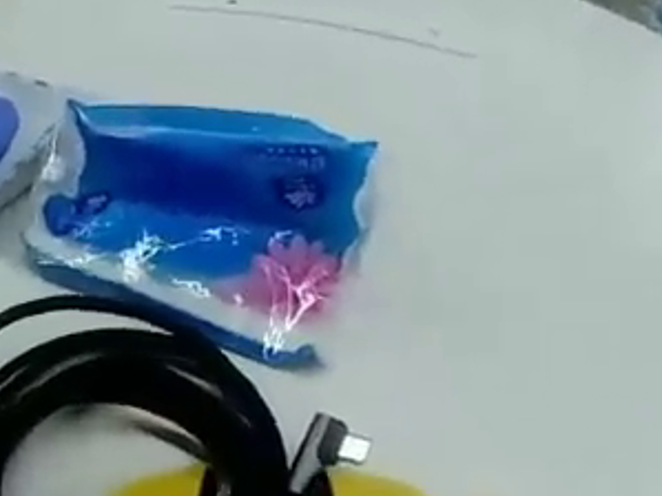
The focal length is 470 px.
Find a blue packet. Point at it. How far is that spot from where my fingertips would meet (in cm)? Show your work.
Where the fingertips would meet: pixel (303, 462), depth ~ 12.8 cm
Blue packet: pixel (211, 207), depth ~ 17.3 cm
Forward = object depth - fingertip depth = 17.3 - 12.8 = 4.5 cm
Right of the fingertips ~ -3.1 cm
Down from the fingertips ~ -7.9 cm
Total distance = sqrt(forward**2 + right**2 + down**2) = sqrt(4.5**2 + (-3.1)**2 + (-7.9)**2) = 9.6 cm
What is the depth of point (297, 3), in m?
0.41
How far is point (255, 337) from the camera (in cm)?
14.8
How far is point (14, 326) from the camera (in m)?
0.15
